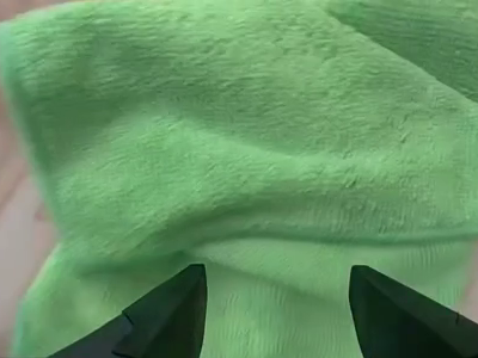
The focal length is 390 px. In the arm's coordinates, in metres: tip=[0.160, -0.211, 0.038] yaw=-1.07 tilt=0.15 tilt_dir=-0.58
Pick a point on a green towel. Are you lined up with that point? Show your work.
Green towel: at (281, 141)
Where the gripper would land: (258, 233)
Gap right in the image ≈ 0.009 m
Gap up in the image ≈ 0.035 m
Image right, in the arm's axes = (cos(yaw), sin(yaw)) = (cos(-1.07), sin(-1.07)) = (0.480, -0.877)
Image up, in the arm's axes = (-sin(yaw), cos(yaw)) = (0.877, 0.480)
Move = gap right × image right + gap up × image up = 0.009 × (0.480, -0.877) + 0.035 × (0.877, 0.480) = (0.035, 0.009) m
Goal = tip + move = (0.160, -0.211) + (0.035, 0.009) = (0.195, -0.202) m
Length of the move = √(0.035² + 0.009²) = 0.036 m
Lined up (within 0.02 m)? 0.036 ≥ 0.02, so no
